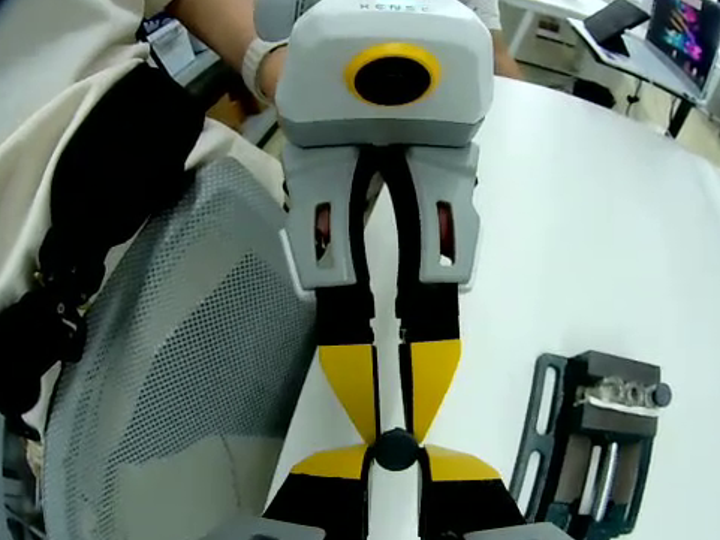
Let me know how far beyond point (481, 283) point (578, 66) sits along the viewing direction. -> approx. 1620 mm
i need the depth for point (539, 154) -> approx. 350 mm
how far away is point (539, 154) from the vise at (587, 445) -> approx. 346 mm
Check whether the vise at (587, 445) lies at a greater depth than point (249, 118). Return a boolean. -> false
